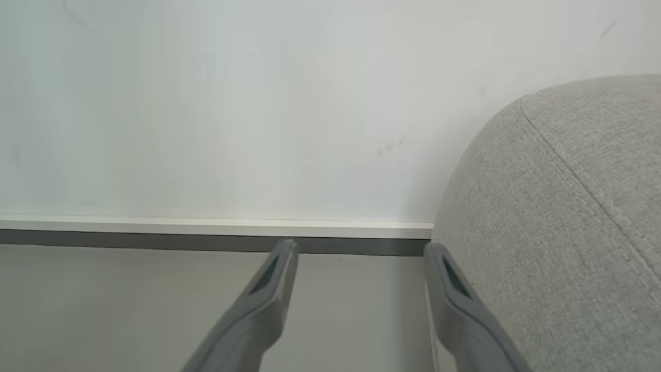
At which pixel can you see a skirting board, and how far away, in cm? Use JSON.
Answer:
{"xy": [173, 229], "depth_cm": 55.2}

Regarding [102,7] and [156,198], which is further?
[156,198]

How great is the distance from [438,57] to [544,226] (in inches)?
10.78

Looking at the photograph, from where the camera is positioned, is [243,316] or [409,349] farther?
[409,349]

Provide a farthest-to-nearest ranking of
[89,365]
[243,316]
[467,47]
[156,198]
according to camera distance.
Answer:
[156,198]
[89,365]
[467,47]
[243,316]

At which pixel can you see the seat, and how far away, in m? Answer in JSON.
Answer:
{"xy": [636, 232], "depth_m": 0.110}

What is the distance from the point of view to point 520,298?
140 mm

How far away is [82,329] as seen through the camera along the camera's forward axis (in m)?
0.454

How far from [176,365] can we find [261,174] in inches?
11.05

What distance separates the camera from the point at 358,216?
0.512m

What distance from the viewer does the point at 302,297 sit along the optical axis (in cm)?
48.0

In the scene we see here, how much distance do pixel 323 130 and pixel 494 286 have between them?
1.043ft

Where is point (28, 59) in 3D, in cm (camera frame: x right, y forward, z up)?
(-37.0, 43.2, 15.4)

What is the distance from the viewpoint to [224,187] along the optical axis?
511 millimetres

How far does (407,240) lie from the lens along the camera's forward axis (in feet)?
1.718

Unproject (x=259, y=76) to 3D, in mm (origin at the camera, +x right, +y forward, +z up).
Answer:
(-83, 408, 127)

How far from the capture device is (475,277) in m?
0.185

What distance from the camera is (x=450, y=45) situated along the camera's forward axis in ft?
1.175
